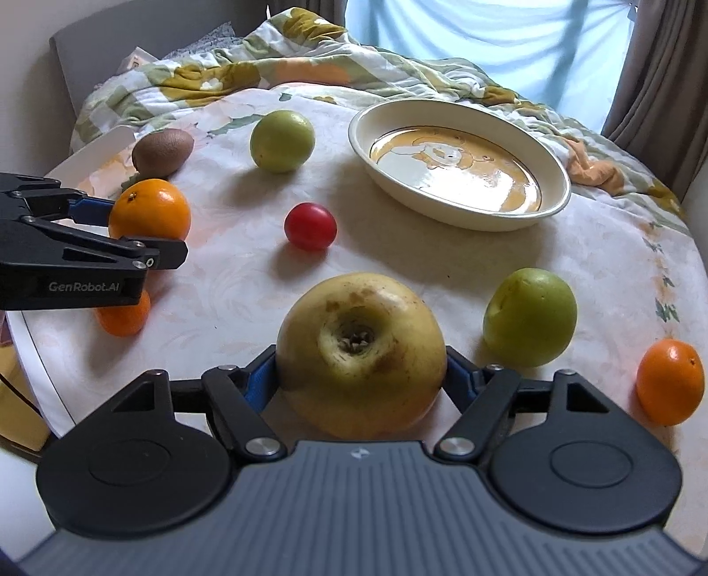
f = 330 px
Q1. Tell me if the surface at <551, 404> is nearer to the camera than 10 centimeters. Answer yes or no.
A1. Yes

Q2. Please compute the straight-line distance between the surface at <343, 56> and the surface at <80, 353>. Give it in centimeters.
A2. Roughly 93.9 centimeters in a straight line.

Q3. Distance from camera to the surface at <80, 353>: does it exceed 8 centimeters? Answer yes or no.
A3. Yes

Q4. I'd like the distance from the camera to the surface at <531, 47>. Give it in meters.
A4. It's roughly 1.012 meters from the lens.

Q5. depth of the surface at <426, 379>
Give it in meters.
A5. Around 0.102 meters.

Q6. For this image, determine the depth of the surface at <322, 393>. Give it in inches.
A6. Depth: 3.9 inches.

